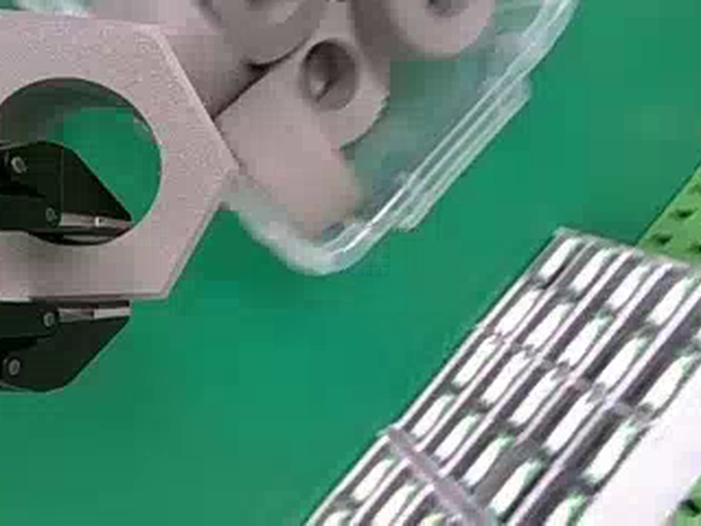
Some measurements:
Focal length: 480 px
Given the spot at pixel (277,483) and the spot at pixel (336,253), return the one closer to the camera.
the spot at pixel (336,253)
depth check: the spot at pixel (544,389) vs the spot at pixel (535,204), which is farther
the spot at pixel (535,204)
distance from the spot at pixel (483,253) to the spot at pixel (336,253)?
31.8cm
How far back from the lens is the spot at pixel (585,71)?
56.7cm
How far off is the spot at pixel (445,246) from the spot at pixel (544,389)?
18.0cm
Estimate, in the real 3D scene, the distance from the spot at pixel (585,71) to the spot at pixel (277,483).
59.0cm
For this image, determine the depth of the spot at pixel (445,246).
53.9cm
